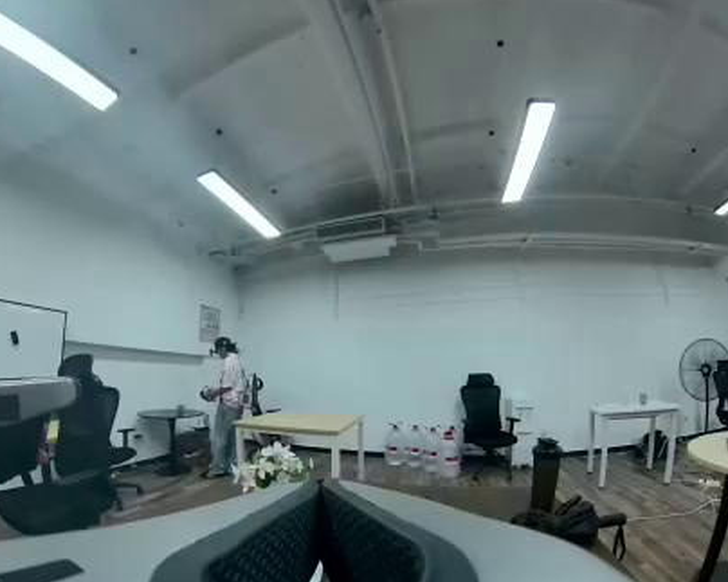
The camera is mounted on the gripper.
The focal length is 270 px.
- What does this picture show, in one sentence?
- It shows a sparsely furnished workspace with tables, office chairs and a person standing near the back, seen from over a light-coloured tabletop.
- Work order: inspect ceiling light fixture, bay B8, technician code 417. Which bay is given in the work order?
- Bay B8
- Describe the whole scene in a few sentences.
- This is a wide view of a room with pale walls, a high ceiling and long bright light fixtures. Several tables and black office chairs are spread around a wood-look floor, with large clear bottles grouped near the back wall. A person stands towards the left, and there are white flowers and a dark bottle nearer the camera.
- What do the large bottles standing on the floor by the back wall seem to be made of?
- Clear plastic
- Tell me whether the point at (532, 238) is closer to the camera than the person seen at (226, 402).
- No.
